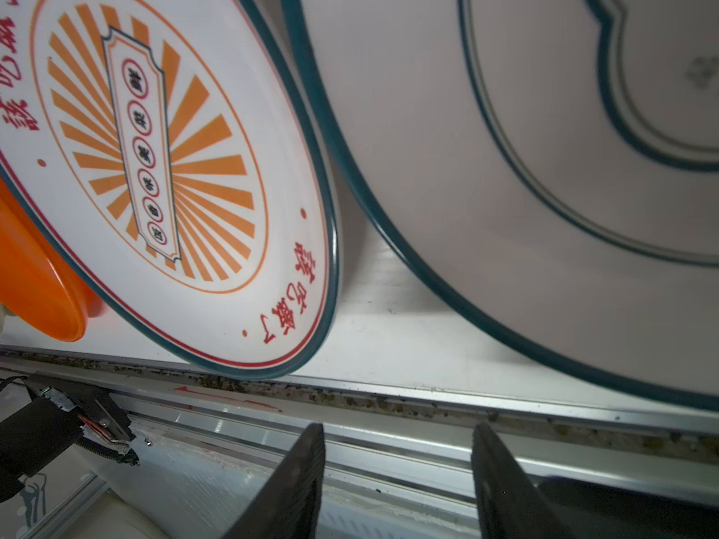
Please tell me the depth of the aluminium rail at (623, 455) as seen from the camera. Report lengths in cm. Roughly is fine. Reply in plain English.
From where the picture was taken, the aluminium rail at (623, 455) is about 12 cm away.
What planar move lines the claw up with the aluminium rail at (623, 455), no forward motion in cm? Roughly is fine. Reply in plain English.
The in-plane displacement between the gripper axis and the aluminium rail at (623, 455) amounts to 9 cm right and 3 cm down.
